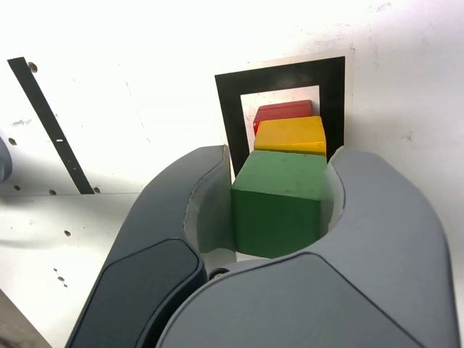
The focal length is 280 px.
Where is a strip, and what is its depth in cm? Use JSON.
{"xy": [47, 123], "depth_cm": 28.5}
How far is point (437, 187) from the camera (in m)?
0.235
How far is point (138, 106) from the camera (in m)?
0.254
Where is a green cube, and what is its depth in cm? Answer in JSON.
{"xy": [279, 210], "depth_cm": 11.7}
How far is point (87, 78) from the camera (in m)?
0.249
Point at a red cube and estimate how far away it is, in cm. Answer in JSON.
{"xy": [283, 112], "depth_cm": 20.7}
